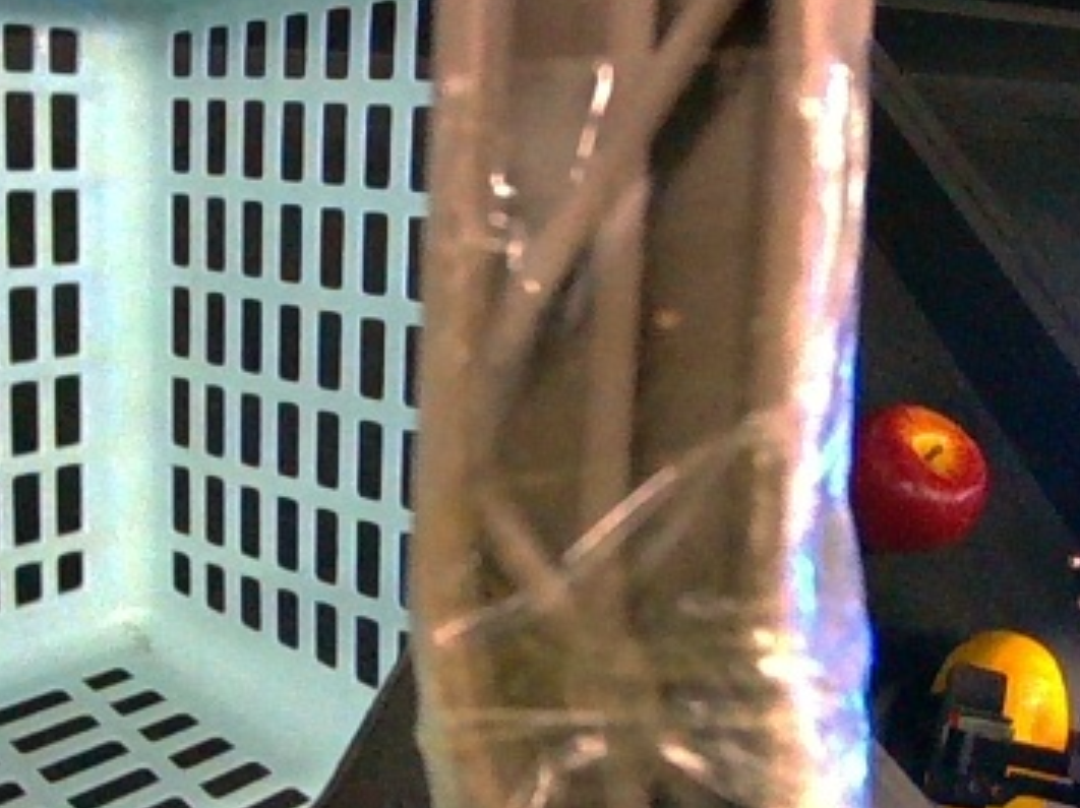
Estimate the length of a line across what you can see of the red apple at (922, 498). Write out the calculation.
Real size ≈ 8.3 cm
Edges: (922, 407), (922, 550)
Size in pixels = 550 − 407 = 143 px
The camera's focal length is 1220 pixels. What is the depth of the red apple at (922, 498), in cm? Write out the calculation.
Depth = focal length × real size / size in pixels = 1220 × 8.3 / 143 = 70.8 cm
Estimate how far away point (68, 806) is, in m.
0.306
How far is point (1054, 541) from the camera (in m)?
0.804
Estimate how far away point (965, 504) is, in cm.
68.3
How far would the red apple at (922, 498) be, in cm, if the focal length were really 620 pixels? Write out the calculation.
Depth = focal length × real size / size in pixels = 620 × 8.3 / 143 = 36.0 cm
